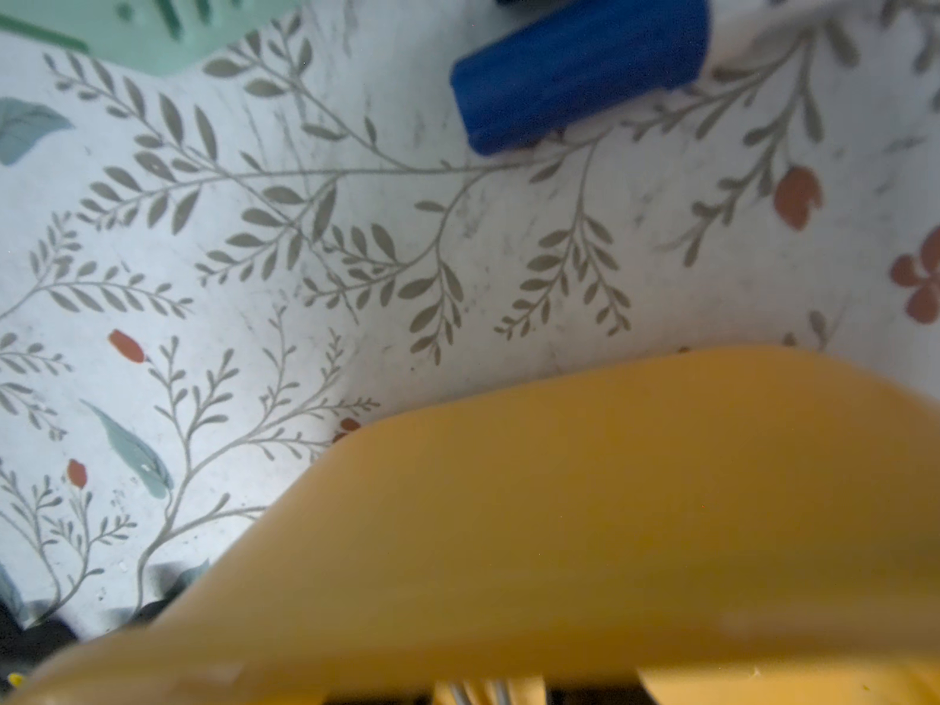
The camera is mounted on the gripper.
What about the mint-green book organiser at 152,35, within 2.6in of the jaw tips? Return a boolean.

False

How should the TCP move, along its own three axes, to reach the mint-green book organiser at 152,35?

Left 2.3in / up 4.0in / forward 0.8in

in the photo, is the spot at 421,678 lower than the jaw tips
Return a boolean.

True

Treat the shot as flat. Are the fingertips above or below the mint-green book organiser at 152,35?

Below

